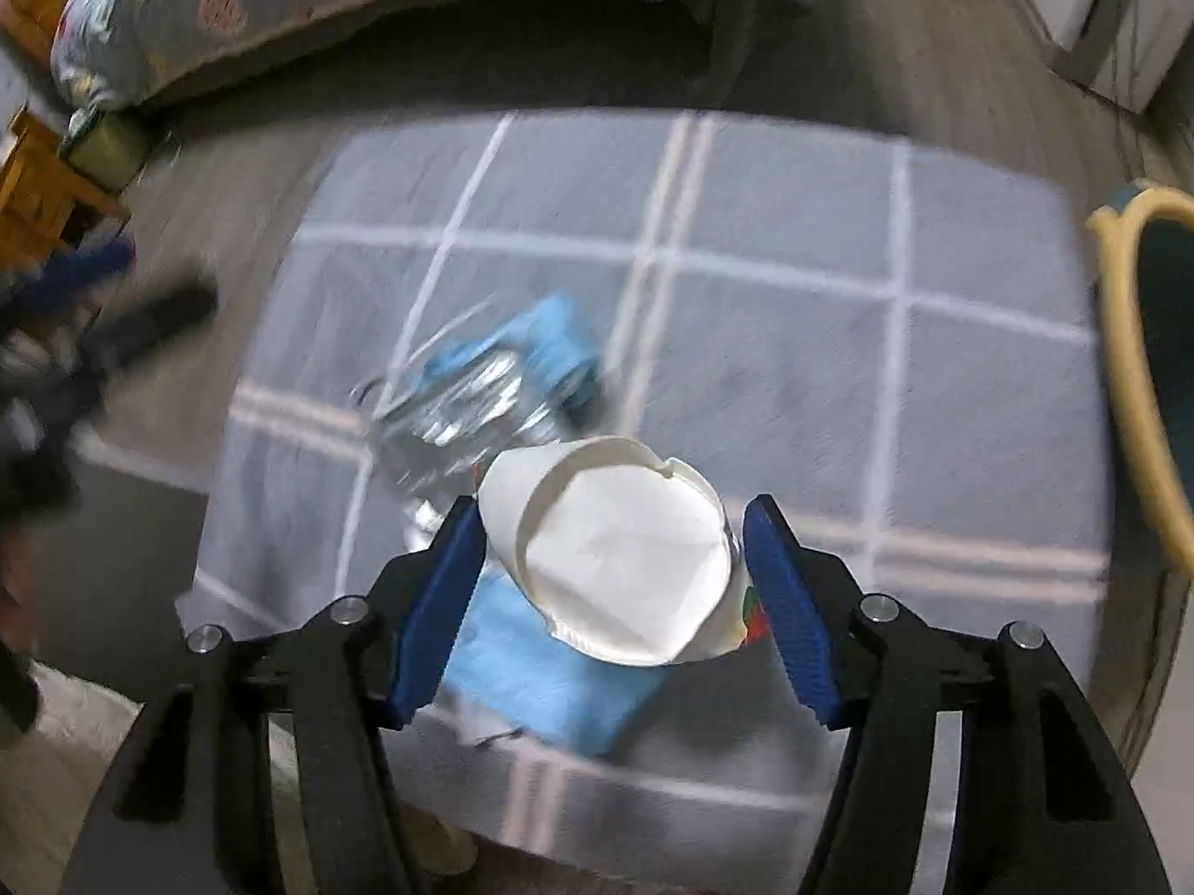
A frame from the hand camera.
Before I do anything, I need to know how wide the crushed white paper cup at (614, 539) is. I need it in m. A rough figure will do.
Approximately 0.05 m.
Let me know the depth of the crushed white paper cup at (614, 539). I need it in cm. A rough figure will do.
Approximately 10 cm.
